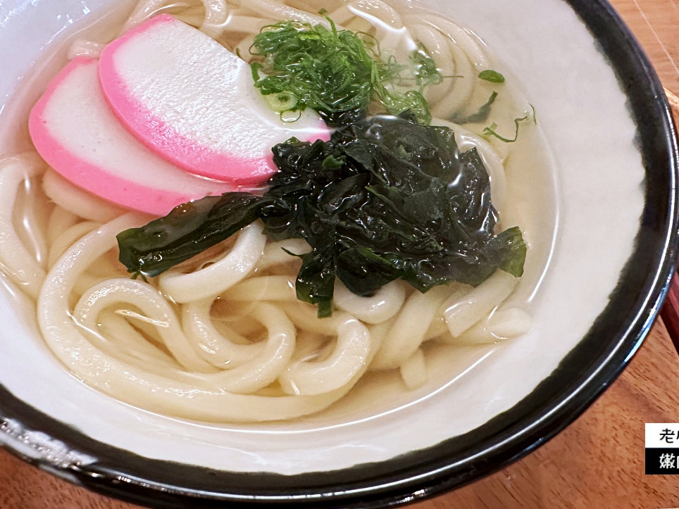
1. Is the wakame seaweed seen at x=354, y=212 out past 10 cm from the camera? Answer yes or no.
yes
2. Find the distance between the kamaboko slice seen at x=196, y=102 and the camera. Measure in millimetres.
217 mm
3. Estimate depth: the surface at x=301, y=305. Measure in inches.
7.9 in
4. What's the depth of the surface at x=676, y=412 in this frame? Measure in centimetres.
18.9 cm
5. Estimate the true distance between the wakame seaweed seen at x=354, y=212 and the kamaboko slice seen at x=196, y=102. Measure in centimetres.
5.3 cm
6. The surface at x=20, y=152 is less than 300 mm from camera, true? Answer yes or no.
yes
